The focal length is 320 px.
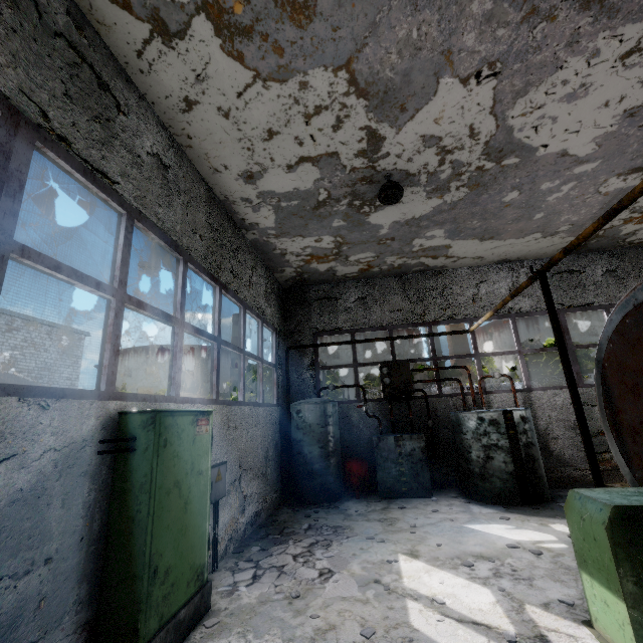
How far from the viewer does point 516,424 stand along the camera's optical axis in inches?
312

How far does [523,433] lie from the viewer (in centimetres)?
790

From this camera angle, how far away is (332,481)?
8.81 meters

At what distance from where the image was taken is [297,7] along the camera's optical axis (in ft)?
12.4

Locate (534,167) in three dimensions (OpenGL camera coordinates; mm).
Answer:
(4373, 3159, -6586)

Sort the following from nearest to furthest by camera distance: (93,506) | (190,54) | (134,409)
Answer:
(93,506) → (134,409) → (190,54)

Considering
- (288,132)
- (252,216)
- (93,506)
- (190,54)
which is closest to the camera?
(93,506)

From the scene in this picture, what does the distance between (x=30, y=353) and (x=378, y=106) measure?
32.2m

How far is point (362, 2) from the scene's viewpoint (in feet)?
12.3

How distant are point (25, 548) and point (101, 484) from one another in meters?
0.77

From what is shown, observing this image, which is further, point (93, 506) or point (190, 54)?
point (190, 54)

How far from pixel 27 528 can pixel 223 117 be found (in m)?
5.54

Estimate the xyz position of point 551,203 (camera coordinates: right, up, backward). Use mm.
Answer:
(5593, 2876, -7832)

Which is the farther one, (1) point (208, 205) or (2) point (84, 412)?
(1) point (208, 205)

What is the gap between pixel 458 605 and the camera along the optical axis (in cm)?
390

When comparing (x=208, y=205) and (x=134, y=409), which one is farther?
(x=208, y=205)

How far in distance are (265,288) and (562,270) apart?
968 cm

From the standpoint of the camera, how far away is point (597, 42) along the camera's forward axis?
4.34 metres

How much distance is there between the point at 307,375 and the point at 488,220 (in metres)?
7.07

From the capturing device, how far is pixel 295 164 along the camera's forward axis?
241 inches

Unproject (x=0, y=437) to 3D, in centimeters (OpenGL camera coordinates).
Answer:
(-245, -88, -245)

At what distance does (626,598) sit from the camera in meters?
2.86

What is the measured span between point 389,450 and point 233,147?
325 inches
